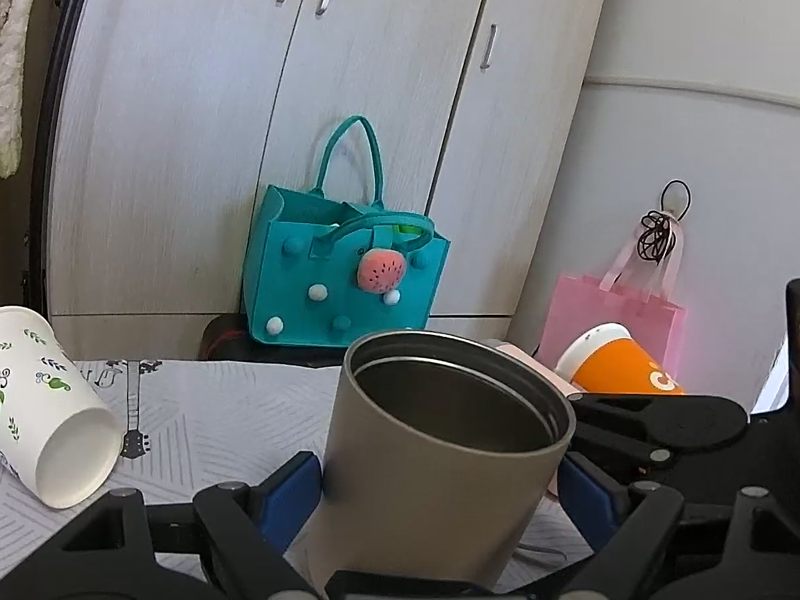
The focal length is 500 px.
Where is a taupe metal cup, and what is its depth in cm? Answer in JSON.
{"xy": [426, 490], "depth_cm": 12.7}
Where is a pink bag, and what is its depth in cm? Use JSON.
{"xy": [585, 301], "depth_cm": 98.7}
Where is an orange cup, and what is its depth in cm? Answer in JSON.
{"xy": [603, 361], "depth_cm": 35.9}
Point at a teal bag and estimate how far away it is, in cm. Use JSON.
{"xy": [330, 271], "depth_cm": 69.0}
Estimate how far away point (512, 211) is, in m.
1.111
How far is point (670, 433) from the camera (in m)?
0.163
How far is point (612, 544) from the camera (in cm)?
7.6
